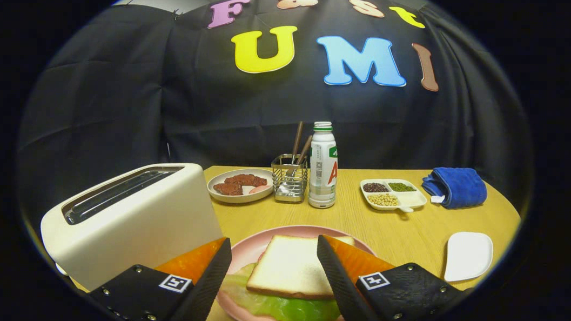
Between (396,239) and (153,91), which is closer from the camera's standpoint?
(396,239)

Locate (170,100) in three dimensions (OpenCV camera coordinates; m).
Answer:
(-0.651, -0.408, 0.809)

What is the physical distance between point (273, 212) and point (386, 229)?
23.5cm

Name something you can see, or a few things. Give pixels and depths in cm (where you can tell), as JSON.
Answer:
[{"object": "light green leafy greens", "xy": [297, 310]}, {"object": "yellow wooden table", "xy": [405, 233], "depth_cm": 23.5}]

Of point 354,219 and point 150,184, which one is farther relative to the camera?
point 354,219

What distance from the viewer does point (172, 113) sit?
2.699ft

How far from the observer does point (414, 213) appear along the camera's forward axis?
0.946 ft

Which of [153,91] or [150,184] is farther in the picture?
[153,91]

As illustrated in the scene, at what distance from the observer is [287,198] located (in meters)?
0.395

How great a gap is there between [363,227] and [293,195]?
0.176 meters

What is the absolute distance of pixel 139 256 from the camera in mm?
84

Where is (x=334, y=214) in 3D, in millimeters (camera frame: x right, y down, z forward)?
(100, 125, 335)

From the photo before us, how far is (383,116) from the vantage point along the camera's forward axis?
62.8cm

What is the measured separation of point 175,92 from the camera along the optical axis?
79.1 centimetres

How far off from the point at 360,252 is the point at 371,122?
2.180ft

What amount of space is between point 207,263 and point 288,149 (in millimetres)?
662

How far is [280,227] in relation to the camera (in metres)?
0.271

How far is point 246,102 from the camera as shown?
733mm
